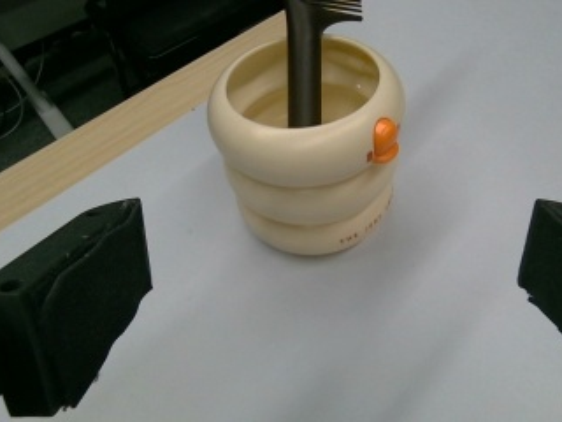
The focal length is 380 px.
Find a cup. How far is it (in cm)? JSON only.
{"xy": [311, 173], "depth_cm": 17.8}
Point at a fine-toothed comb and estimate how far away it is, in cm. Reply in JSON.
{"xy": [302, 78], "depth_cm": 19.7}
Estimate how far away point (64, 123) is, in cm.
139.2
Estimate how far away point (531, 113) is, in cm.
30.3
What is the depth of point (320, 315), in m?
0.217
